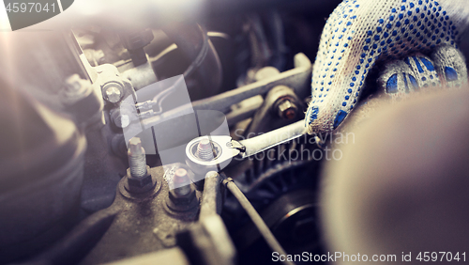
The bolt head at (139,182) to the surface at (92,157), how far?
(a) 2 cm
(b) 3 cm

(b) 3 cm

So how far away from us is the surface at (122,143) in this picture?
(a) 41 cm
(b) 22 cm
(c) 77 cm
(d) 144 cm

(b) 22 cm

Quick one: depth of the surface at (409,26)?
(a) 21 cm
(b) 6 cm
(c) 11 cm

(a) 21 cm

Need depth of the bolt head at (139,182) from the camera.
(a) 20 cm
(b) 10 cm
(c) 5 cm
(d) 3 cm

(a) 20 cm

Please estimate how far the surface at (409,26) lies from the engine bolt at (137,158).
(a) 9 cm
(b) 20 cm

(b) 20 cm

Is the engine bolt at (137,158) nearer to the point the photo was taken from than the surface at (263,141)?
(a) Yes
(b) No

(a) Yes

